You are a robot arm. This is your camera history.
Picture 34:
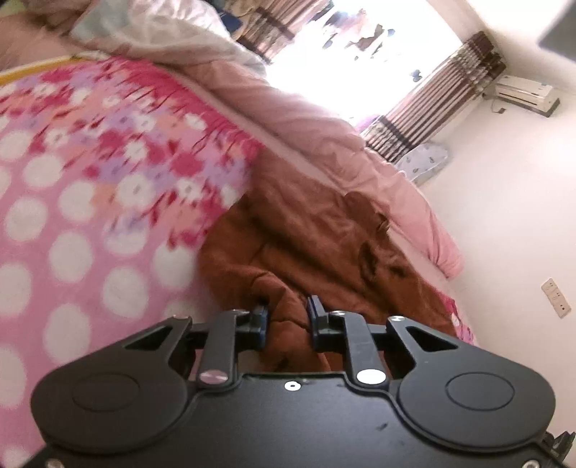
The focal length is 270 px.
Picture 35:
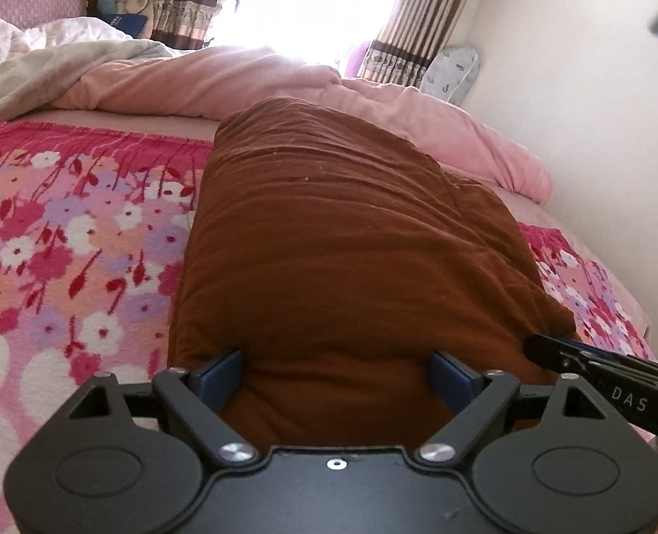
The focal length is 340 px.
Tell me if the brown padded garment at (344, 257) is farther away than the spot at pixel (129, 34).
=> No.
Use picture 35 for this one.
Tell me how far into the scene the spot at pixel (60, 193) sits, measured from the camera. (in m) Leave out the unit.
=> 0.27
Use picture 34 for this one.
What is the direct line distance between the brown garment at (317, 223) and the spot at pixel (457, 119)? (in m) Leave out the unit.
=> 2.97
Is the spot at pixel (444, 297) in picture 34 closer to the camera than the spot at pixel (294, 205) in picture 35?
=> No.
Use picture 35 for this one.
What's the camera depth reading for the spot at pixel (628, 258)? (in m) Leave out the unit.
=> 0.99
